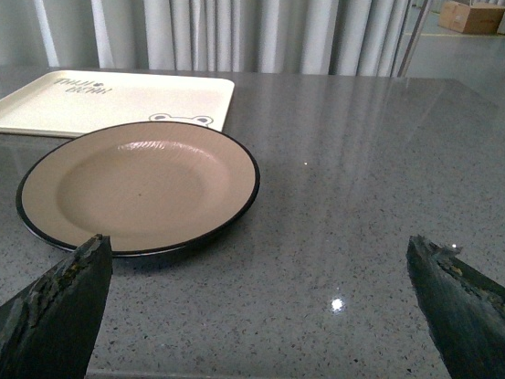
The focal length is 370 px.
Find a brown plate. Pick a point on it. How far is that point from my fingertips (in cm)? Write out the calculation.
Where the fingertips would meet: at (250, 246), depth ≈ 10.0 cm
Brown plate: at (158, 186), depth ≈ 38.4 cm
Forward = object depth - fingertip depth = 38.4 - 10.0 = 28.4 cm
Right of the fingertips ≈ -7.5 cm
Down from the fingertips ≈ 0.1 cm
Straight-line distance = √(forward² + right² + down²) = √(28.4² + (-7.5)² + 0.1²) = 29.4 cm
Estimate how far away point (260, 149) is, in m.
0.50
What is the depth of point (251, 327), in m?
0.26
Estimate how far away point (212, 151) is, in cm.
40.6
